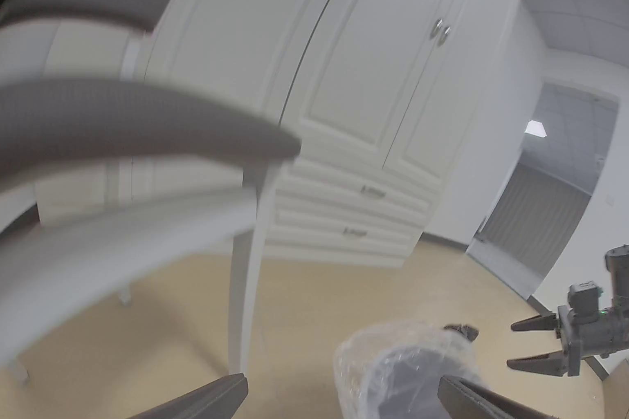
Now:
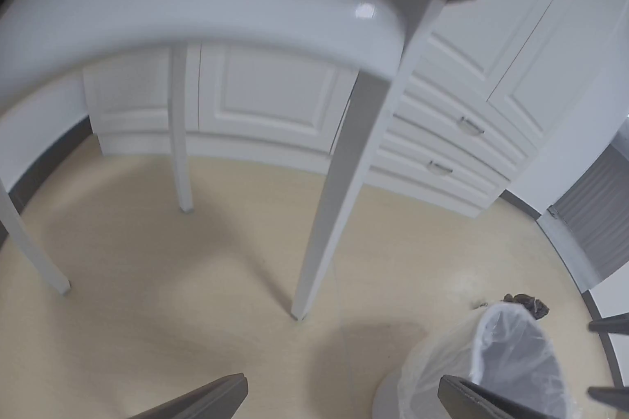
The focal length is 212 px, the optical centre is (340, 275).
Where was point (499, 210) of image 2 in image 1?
[424, 252]
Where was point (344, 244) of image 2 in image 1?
[273, 319]
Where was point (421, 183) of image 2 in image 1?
[341, 249]
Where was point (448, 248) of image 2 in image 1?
[376, 302]
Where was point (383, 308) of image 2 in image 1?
[315, 370]
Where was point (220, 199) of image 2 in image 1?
[156, 290]
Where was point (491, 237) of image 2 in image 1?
[419, 280]
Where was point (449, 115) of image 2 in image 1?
[351, 186]
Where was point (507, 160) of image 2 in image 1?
[414, 211]
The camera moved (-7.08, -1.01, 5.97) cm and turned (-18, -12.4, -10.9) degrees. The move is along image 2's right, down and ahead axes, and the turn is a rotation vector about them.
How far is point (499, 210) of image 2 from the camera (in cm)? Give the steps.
Same point in image 1: (424, 252)
Lens distortion: too large to triangulate
Estimated depth ≈ 126.1 cm
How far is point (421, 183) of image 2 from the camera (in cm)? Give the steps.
Same point in image 1: (341, 249)
Lens distortion: too large to triangulate
Estimated depth ≈ 74.8 cm
